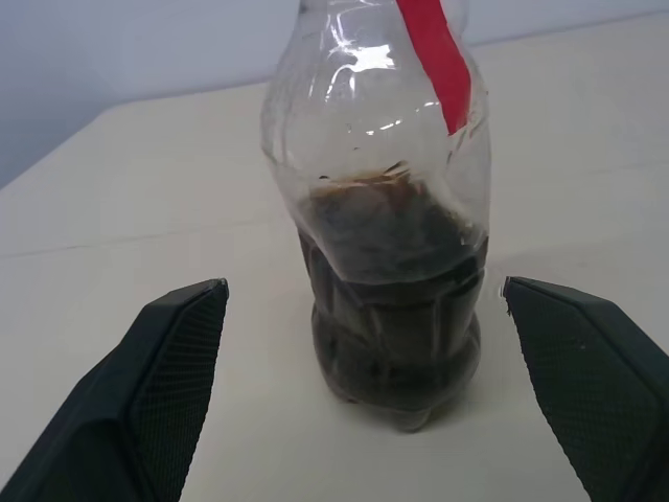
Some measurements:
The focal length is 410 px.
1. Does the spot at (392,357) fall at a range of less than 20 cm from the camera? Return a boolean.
True
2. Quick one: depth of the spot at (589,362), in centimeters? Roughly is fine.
Approximately 7 cm.
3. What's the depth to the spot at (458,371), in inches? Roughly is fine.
6 in.
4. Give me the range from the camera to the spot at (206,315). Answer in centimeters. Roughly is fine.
Approximately 9 cm.
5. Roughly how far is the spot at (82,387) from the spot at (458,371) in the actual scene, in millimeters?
Around 126 mm, point to point.
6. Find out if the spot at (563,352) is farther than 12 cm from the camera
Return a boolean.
False
